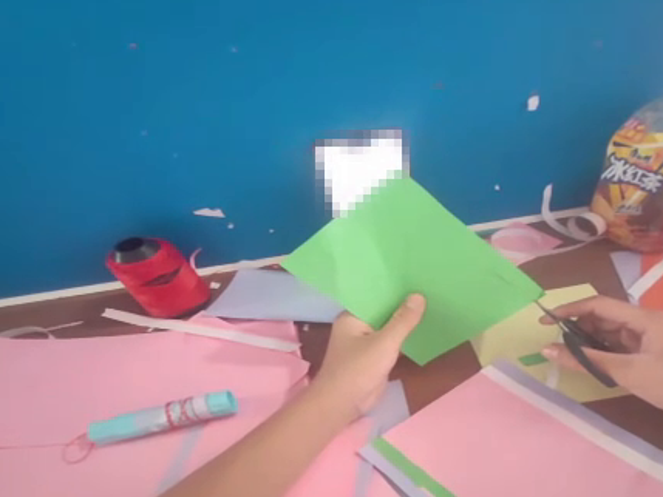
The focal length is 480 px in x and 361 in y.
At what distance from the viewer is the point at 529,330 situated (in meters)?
0.384

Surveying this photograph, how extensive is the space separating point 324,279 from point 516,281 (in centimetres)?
13.6

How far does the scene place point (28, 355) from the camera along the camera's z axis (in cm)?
45.2

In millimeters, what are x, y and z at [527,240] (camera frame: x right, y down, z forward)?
(200, -12, 494)

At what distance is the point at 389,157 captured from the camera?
0.438m

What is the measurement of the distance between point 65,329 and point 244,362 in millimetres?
205

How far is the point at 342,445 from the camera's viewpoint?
31.9cm

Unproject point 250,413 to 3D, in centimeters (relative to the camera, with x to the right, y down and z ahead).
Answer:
(-6.6, 17.1, 36.3)

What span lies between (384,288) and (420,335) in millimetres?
58

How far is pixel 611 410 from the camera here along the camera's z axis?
312 millimetres

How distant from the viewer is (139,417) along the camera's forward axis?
35.3cm

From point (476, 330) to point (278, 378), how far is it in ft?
0.563

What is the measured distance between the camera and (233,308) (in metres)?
0.484

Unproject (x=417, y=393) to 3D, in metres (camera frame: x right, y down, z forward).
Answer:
(0.066, 0.148, 0.354)

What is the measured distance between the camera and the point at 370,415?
33.9 cm

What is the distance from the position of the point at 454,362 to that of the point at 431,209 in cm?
16.0

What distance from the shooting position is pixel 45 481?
0.341 metres
